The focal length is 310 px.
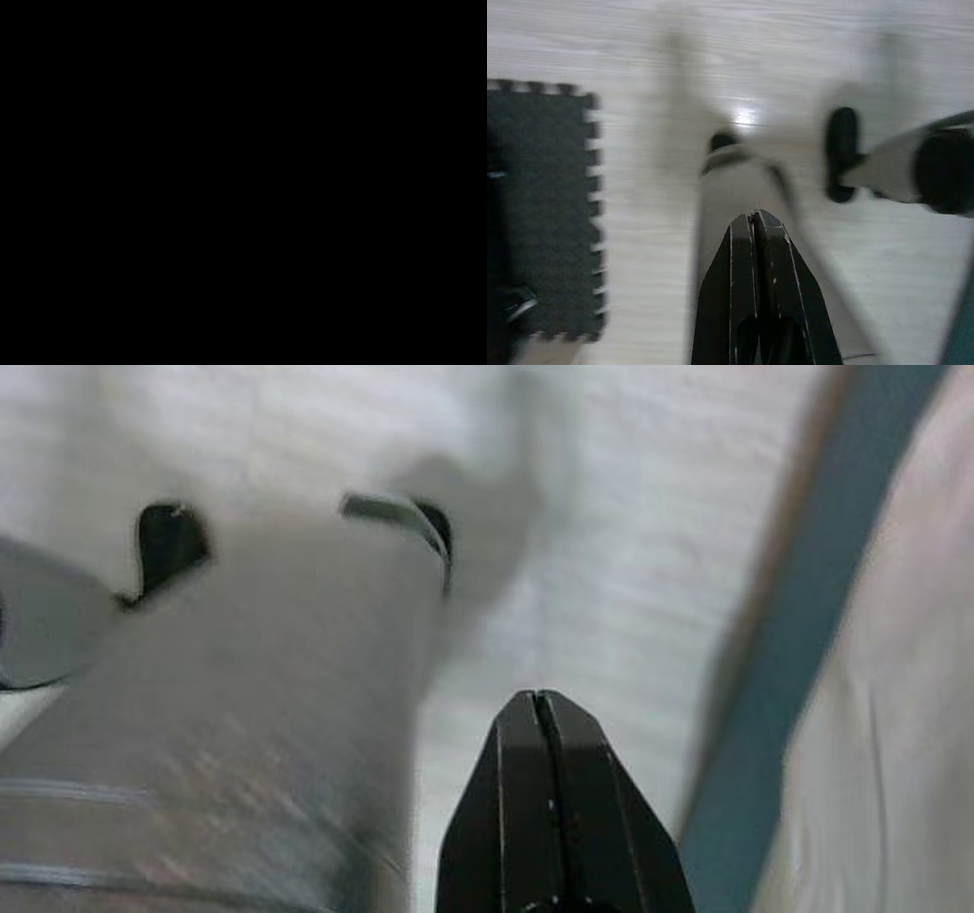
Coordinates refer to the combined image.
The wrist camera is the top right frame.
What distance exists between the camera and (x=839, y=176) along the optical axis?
537mm

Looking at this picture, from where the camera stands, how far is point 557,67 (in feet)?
1.729

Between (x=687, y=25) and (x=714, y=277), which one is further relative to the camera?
(x=687, y=25)

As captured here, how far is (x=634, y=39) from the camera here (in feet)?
1.705

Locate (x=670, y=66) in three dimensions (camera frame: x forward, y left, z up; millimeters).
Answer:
(529, 104, 190)

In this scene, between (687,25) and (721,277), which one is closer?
(721,277)

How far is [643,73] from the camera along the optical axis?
1.741 ft

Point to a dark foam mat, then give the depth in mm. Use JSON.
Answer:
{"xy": [549, 213], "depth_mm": 571}

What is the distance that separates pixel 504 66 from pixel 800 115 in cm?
50.8

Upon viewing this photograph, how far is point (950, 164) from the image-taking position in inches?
11.58

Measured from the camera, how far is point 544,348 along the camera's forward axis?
65.4 centimetres

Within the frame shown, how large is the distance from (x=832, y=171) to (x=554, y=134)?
48.8 cm

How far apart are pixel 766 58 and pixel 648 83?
0.667ft

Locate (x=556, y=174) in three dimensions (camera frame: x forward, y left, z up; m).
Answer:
(0.556, 0.312, 0.008)

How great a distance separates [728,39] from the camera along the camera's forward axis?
52.1cm

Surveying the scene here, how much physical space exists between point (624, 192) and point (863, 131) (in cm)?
45.0

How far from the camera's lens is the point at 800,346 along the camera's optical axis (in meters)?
0.061
